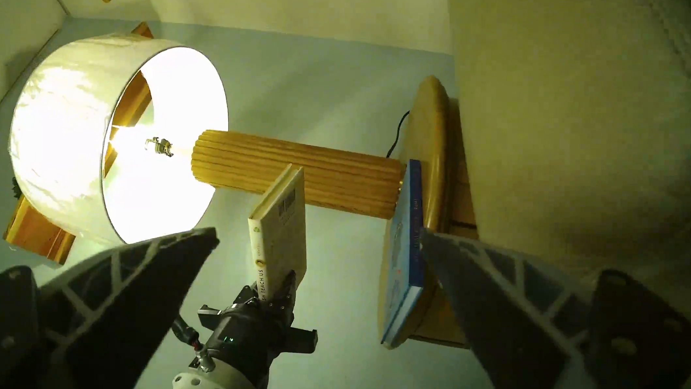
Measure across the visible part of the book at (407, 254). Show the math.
Physical span ≈ 22.4 cm
Endpoints: (401, 328), (415, 159)
Apparent span = √((415 − 401)² + (328 − 159)²) = 170 px
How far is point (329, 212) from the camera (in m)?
0.97
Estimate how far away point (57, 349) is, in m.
0.05
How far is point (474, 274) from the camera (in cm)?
8.1
